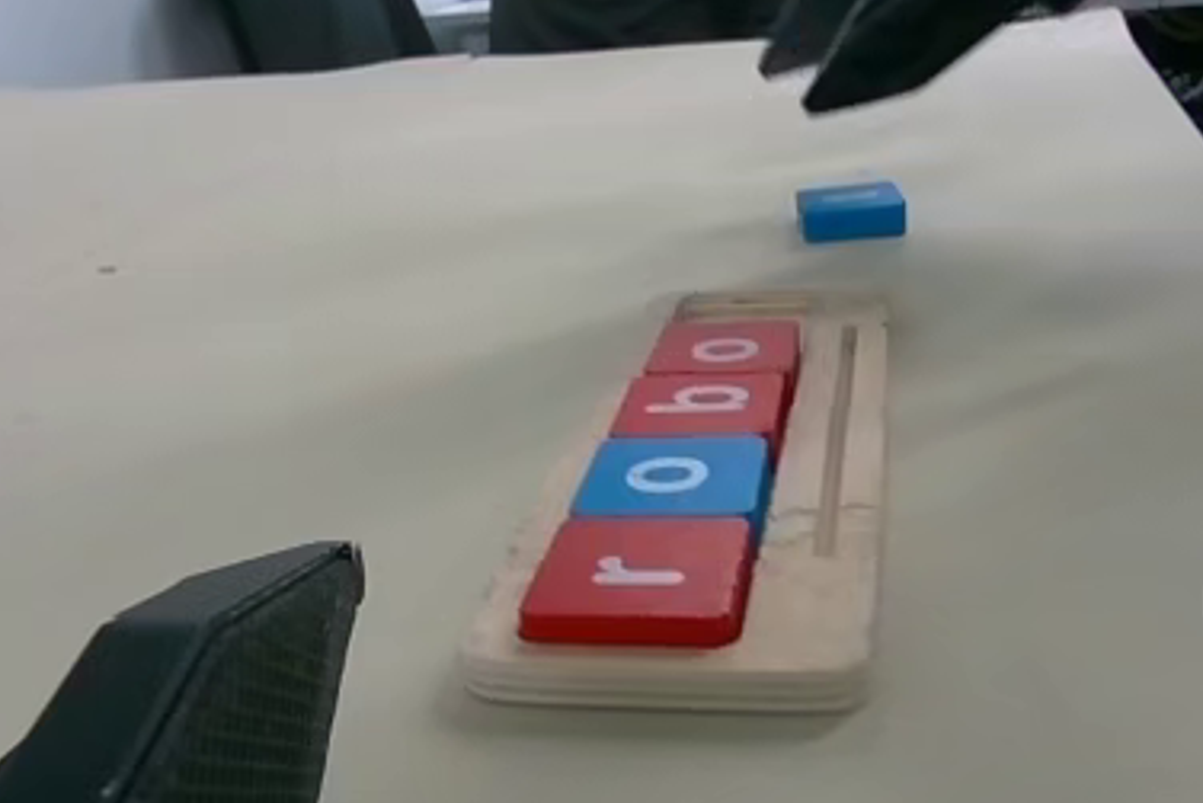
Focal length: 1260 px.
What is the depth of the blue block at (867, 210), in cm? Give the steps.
Physical span ~ 3.0 cm
Edge pixels: (802, 216), (907, 208)
Apparent span = sqrt((907 - 802)**2 + (216 - 208)**2) = 105 px
Depth = focal length * physical span / apparent span = 1260 * 3.0 / 105 = 36.0 cm
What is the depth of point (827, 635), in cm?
17.5
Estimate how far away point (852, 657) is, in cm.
17.0
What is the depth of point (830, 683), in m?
0.168
